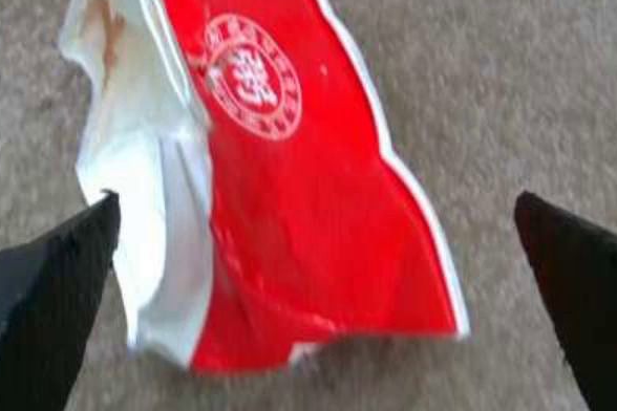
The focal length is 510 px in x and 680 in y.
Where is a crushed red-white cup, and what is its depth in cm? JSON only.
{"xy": [279, 230], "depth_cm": 13.4}
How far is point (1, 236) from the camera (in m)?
0.162
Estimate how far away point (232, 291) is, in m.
0.119
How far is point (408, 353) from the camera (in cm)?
16.8
